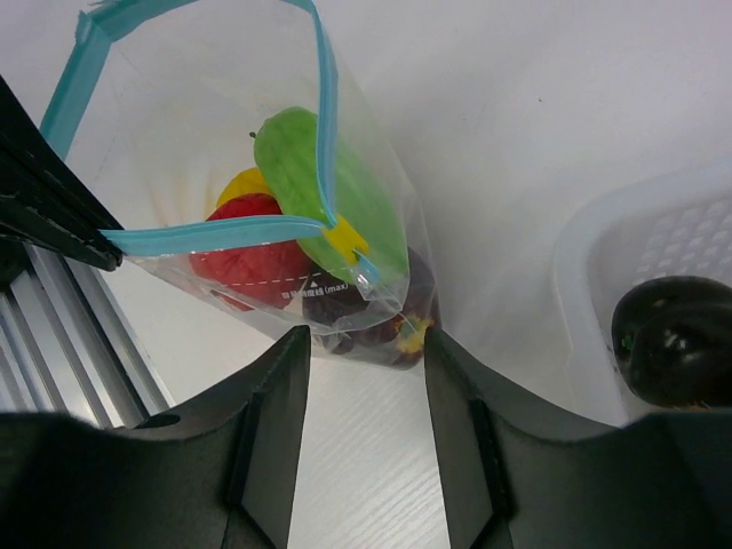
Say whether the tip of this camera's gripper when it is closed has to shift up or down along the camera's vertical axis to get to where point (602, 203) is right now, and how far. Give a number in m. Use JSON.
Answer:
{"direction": "up", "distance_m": 0.051}

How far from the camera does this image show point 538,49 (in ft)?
1.06

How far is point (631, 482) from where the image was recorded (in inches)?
1.49

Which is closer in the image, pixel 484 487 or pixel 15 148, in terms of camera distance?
pixel 484 487

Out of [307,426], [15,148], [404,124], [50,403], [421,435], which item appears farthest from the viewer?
[50,403]

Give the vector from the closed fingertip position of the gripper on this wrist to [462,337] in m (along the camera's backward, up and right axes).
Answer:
(-0.139, -0.018, 0.061)

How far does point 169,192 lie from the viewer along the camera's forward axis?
0.39 meters

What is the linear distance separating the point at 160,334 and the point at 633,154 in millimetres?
365

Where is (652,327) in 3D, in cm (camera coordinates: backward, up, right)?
(-20.7, -2.2, 13.1)

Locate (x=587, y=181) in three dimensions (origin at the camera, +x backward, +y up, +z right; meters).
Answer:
(-0.290, 0.064, 0.141)

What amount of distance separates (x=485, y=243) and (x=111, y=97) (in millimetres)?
392

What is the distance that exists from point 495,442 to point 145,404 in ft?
1.13

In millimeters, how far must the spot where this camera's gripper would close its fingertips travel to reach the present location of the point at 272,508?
65

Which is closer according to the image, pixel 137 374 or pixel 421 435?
pixel 421 435

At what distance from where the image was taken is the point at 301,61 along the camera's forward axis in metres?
0.38

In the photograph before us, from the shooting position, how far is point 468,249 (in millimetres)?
302

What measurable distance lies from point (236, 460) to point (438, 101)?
0.32 metres

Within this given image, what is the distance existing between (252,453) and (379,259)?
11.6 centimetres

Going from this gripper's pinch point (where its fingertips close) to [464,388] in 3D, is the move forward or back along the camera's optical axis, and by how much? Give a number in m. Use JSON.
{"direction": "back", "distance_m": 0.058}

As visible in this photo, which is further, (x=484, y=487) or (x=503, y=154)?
(x=503, y=154)

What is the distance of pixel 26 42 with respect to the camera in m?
0.50

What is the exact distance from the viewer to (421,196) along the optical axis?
0.32m

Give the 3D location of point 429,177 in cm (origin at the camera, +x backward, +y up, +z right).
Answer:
(-32.2, 7.3, 4.2)

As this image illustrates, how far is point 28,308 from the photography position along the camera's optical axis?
1.316ft

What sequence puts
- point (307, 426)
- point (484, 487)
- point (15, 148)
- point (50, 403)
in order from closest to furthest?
point (484, 487)
point (15, 148)
point (307, 426)
point (50, 403)

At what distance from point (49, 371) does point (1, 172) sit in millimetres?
322

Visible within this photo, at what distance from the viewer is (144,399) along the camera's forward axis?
347mm
